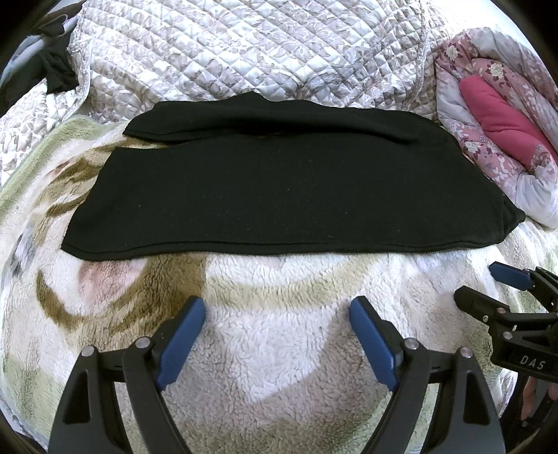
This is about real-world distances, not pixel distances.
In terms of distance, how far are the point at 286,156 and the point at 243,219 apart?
0.260 ft

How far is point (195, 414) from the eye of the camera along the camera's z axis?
0.06 meters

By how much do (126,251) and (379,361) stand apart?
0.15 m

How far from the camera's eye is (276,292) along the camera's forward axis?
0.357 feet

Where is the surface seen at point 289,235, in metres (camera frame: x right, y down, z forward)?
(0.008, -0.002, 0.126)

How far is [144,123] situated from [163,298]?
21.6cm

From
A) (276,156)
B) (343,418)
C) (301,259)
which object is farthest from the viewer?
(276,156)

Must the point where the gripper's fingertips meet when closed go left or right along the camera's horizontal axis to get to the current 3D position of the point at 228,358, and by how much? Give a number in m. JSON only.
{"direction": "left", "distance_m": 0.020}

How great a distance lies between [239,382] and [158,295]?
0.06m

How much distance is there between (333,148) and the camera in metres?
0.19

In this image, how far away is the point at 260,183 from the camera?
0.501 ft

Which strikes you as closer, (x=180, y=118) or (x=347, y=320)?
(x=347, y=320)

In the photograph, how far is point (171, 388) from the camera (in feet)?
0.23

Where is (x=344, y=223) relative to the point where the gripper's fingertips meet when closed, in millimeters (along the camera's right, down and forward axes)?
(45, -45, 3)

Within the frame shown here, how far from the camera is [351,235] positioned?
12.9 centimetres

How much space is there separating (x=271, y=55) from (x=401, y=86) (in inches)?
10.36

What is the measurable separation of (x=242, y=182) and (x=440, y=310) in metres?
0.16

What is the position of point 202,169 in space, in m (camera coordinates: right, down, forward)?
(-0.059, -0.057, 0.162)

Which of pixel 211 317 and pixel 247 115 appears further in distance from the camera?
pixel 247 115

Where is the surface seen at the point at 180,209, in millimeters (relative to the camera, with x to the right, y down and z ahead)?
(-64, -20, 134)

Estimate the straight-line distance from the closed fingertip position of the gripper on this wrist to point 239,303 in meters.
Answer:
0.04

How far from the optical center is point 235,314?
0.10 metres

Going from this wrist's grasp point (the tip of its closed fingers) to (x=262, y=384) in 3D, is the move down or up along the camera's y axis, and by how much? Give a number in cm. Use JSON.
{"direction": "down", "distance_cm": 2.7}

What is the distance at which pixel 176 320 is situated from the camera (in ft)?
0.26

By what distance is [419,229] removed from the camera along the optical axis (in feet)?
0.44

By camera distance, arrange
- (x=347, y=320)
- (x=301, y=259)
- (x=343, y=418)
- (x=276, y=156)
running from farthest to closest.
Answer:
1. (x=276, y=156)
2. (x=301, y=259)
3. (x=347, y=320)
4. (x=343, y=418)
